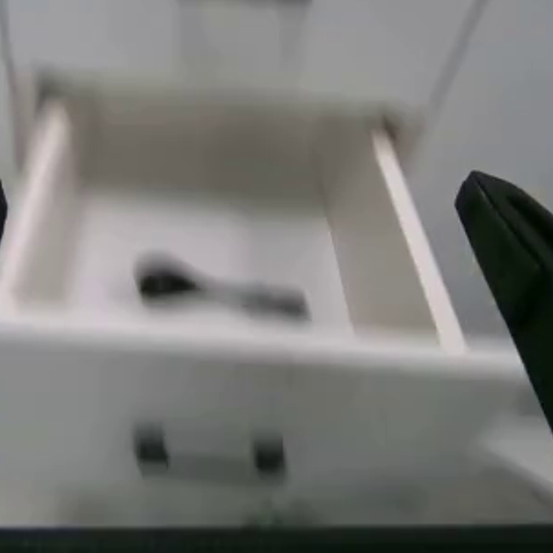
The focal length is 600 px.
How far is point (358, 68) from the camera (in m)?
0.514
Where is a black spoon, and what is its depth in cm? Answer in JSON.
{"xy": [214, 291], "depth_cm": 59.6}
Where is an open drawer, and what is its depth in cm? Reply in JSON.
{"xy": [223, 389], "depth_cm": 35.3}
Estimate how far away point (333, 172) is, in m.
0.683
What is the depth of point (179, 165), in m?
0.723
